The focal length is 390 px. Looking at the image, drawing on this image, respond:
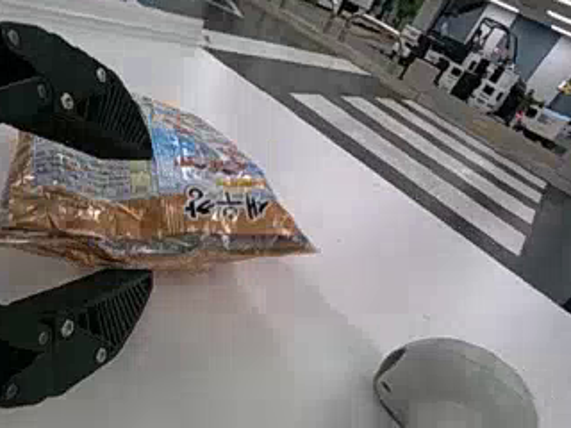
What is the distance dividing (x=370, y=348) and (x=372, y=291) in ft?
0.20

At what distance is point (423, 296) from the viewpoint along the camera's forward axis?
0.35 metres

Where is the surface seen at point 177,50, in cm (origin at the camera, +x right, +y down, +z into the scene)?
(-17.6, -26.6, 62.3)

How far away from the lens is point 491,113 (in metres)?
8.19

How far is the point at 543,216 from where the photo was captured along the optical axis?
12.340 ft

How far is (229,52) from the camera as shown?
3710 mm

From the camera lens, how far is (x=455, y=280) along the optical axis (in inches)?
15.73

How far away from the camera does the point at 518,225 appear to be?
321.0cm

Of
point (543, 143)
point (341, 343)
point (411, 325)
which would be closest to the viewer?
point (341, 343)

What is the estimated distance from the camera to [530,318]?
404mm

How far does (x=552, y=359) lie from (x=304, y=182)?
0.961 ft

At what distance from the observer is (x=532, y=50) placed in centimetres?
1042.8

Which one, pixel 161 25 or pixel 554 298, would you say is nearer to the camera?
pixel 161 25

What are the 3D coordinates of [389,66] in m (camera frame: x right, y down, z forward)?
(1.737, -2.460, 6.470)

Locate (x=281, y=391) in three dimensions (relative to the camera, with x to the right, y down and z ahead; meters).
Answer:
(-0.003, 0.098, 0.213)

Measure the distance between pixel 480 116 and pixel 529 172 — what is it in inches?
76.76

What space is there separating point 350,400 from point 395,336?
0.08 metres

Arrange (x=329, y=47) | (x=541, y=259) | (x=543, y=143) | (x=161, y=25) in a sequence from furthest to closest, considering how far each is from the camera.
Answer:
(x=543, y=143) > (x=329, y=47) > (x=541, y=259) > (x=161, y=25)

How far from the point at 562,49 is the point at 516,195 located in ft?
29.19

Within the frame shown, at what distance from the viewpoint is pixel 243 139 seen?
458mm

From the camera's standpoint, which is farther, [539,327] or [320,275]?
[539,327]

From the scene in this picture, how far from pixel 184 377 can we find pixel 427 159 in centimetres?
374.5

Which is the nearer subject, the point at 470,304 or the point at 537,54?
the point at 470,304
